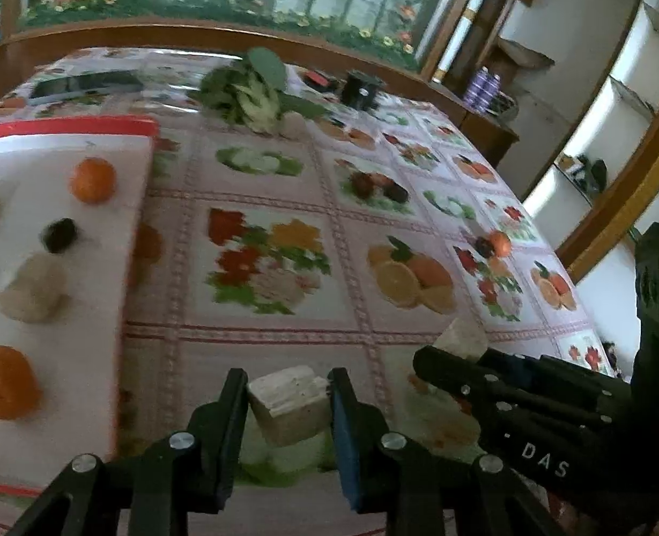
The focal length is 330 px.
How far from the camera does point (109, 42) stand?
77.3 centimetres

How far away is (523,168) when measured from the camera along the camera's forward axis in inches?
56.50

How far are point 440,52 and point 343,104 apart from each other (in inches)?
43.33

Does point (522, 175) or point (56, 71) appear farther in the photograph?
point (522, 175)

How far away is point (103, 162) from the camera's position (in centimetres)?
18.6

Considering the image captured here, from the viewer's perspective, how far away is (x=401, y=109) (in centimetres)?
60.0

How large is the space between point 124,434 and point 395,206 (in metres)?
0.306

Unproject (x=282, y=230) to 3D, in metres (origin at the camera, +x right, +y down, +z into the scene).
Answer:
(-0.035, -0.028, 0.246)

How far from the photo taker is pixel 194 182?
0.248 metres

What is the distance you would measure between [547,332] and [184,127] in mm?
448

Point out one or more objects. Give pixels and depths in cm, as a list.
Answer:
- phone (84,84): 29.9 cm
- pale blocky fruit chunk (289,403): 9.7 cm
- red-rimmed white tray (23,138): 19.3 cm

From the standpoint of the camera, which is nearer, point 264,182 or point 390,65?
point 264,182

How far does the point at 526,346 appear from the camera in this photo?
27.5 centimetres

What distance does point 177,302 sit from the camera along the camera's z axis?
0.573 feet

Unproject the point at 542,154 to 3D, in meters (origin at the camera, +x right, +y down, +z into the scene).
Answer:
(1.062, -0.567, 1.304)

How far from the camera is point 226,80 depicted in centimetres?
33.9

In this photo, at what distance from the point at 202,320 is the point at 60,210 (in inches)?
5.59

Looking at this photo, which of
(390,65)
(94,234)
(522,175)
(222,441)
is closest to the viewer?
(222,441)
